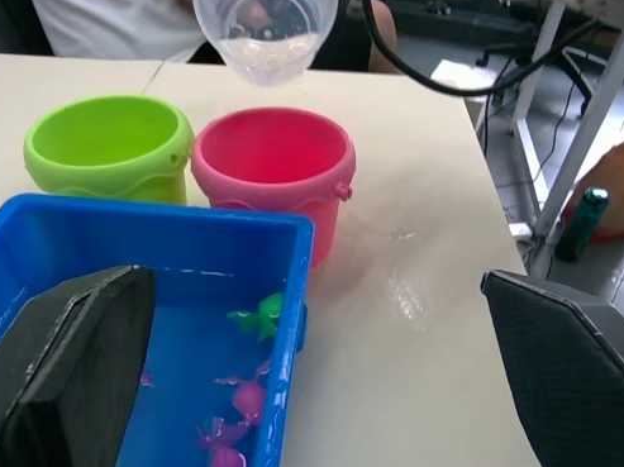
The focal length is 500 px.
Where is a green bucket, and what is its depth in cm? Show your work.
Pixel: (77, 139)
Edge pixels: (27, 139), (189, 151)
Size in pixels = √((189 - 27)² + (151 - 139)²) = 162 px
Physical size ≈ 11.8 cm
Depth = focal length × physical size / size in pixels = 500 × 11.8 / 162 = 36.4 cm
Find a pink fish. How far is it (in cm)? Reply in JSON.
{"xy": [227, 462], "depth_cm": 25.7}
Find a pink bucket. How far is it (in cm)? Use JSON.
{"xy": [258, 171], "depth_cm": 41.4}
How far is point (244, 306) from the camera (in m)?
0.35
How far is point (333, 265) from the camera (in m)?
0.41
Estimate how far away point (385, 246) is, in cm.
42.8
